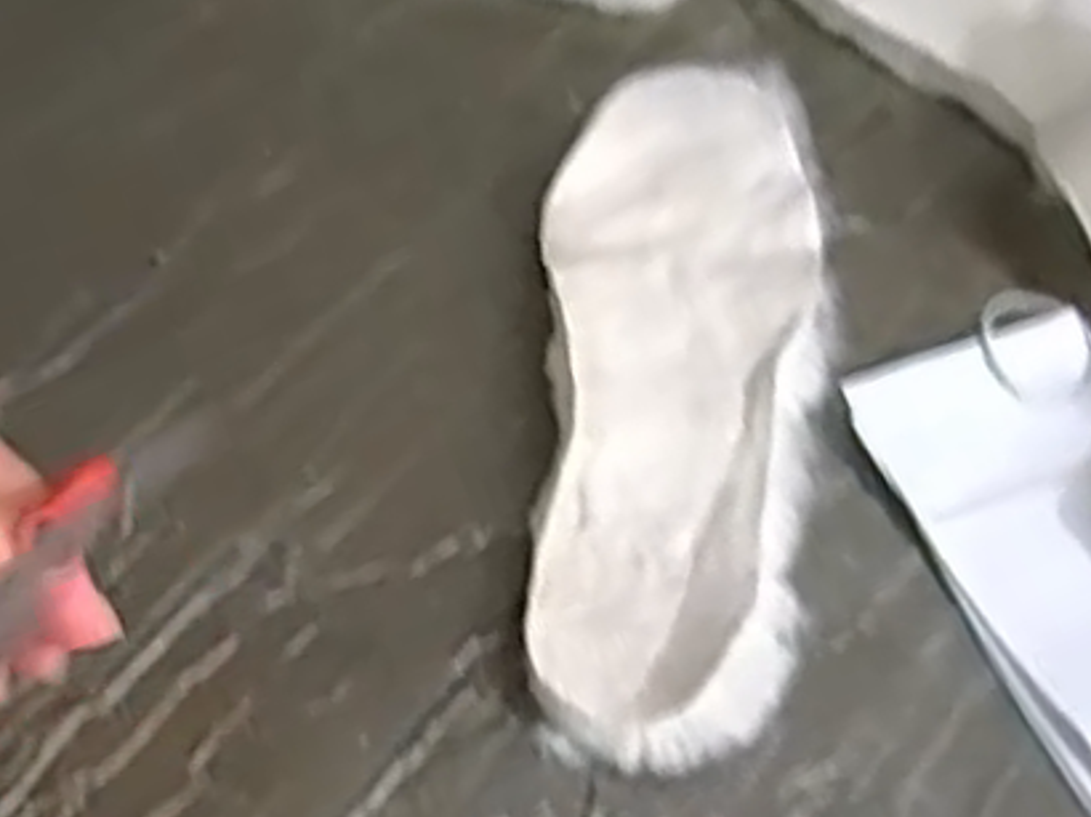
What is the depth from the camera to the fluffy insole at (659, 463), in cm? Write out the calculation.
Edge pixels: (695, 64), (668, 773)
Actual size parallel to the image plane ≈ 23.1 cm
Size in the image = √((695 − 668)² + (773 − 64)²) = 710 px
Focal length ≈ 1620 px
Distance from the camera = focal length × actual size ÷ size in the image = 1620 × 23.1 ÷ 710 = 52.7 cm
